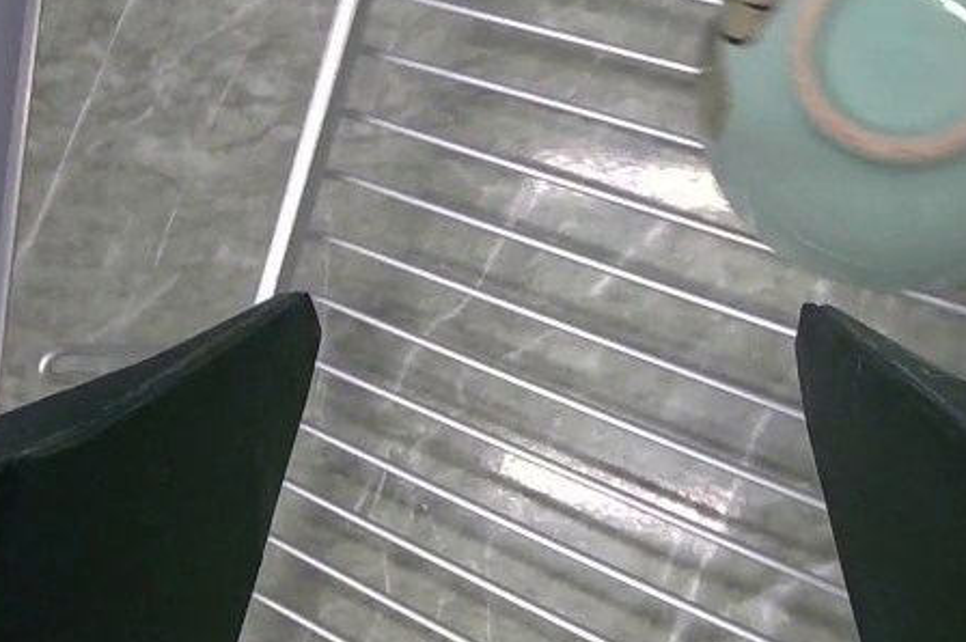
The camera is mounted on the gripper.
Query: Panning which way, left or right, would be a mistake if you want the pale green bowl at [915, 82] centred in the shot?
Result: left
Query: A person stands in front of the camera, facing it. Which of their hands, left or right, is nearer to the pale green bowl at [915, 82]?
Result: left
